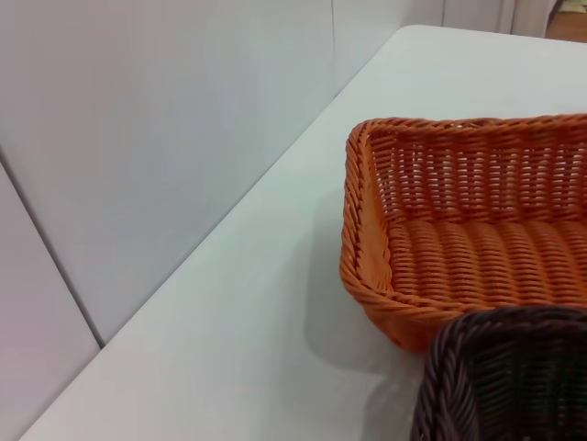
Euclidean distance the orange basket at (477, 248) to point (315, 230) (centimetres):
14.9
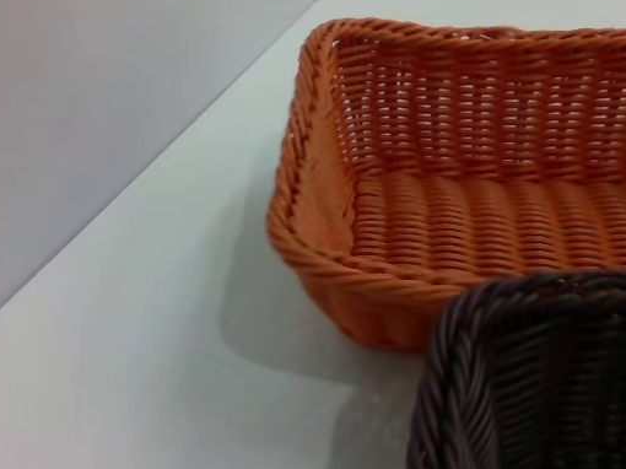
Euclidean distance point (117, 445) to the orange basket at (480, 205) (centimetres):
26.8
